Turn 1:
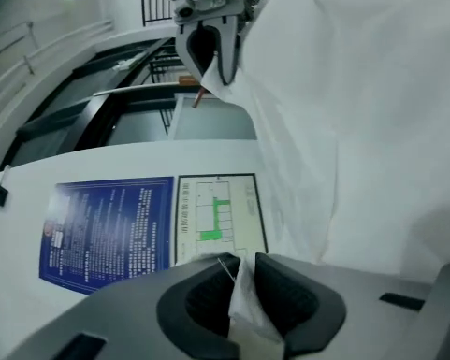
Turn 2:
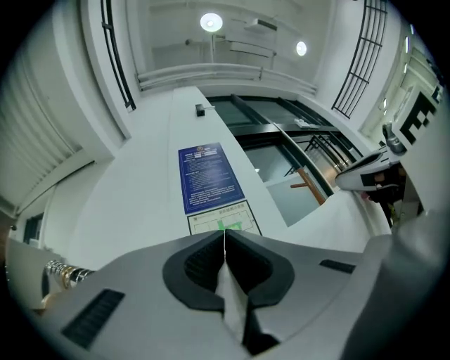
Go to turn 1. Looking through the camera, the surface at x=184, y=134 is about 99.9cm away.
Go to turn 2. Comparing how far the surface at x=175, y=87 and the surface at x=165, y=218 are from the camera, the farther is the surface at x=175, y=87.
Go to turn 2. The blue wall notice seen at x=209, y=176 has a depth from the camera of 58.3cm.
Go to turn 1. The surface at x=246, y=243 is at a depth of 30.8cm.
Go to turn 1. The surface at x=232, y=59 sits 16.3cm from the camera.
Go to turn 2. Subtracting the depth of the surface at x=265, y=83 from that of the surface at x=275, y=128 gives -106.6cm.
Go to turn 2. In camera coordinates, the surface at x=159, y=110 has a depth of 118.7cm.
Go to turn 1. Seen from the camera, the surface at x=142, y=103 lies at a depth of 120.2cm.
